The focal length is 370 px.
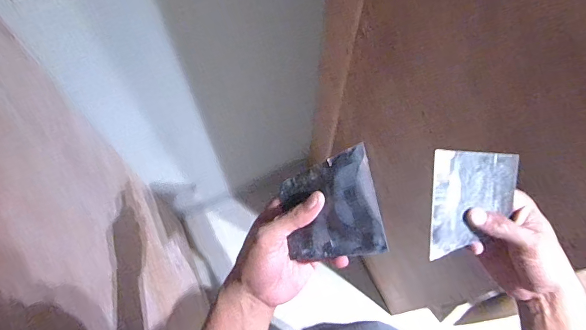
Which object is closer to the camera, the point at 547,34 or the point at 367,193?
the point at 367,193

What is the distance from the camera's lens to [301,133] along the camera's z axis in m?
1.329

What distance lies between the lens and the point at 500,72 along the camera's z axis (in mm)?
523

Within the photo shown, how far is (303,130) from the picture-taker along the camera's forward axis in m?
1.316

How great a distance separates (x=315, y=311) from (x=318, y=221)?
1.490 m

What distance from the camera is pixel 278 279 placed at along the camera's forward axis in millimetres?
371

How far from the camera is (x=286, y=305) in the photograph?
169.9cm

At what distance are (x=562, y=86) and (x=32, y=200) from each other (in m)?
0.687

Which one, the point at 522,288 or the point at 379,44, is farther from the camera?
the point at 379,44

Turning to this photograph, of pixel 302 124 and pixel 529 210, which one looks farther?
pixel 302 124

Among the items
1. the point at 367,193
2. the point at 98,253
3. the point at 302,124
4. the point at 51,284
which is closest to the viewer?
the point at 367,193

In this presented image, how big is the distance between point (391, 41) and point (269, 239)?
0.553 m

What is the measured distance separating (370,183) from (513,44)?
0.321 metres

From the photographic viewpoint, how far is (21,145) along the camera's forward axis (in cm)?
51.5

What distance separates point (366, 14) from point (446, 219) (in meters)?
0.555

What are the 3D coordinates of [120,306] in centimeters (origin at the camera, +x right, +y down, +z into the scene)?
(-29.1, 23.9, 62.8)

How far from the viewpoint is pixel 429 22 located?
0.615 metres

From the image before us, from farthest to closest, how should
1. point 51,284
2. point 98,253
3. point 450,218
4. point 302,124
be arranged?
point 302,124 → point 98,253 → point 51,284 → point 450,218

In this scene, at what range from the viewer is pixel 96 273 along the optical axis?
1.913ft

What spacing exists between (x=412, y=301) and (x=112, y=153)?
1.014 metres

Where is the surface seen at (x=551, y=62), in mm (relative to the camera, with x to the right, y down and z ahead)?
(319, -126, 459)

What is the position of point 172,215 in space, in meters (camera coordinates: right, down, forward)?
(-0.484, 0.201, 1.491)

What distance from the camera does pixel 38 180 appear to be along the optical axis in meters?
0.523
